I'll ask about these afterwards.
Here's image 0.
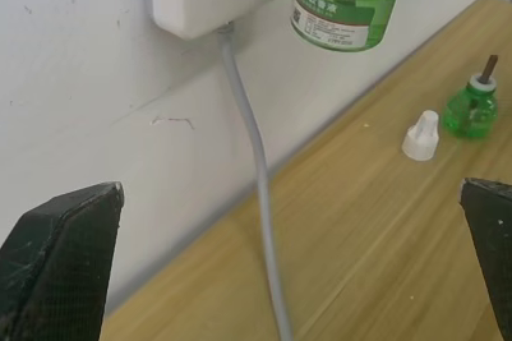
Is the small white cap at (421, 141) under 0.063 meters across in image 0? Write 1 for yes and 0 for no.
1

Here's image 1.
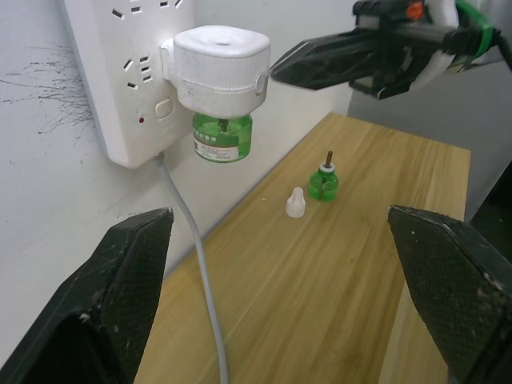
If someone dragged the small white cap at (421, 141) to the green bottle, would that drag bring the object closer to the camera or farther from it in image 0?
closer

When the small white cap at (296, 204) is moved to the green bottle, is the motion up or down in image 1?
up

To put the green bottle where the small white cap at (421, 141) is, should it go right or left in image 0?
right

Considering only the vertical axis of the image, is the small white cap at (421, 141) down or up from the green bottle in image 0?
down

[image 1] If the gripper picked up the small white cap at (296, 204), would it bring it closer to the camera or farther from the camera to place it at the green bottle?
closer

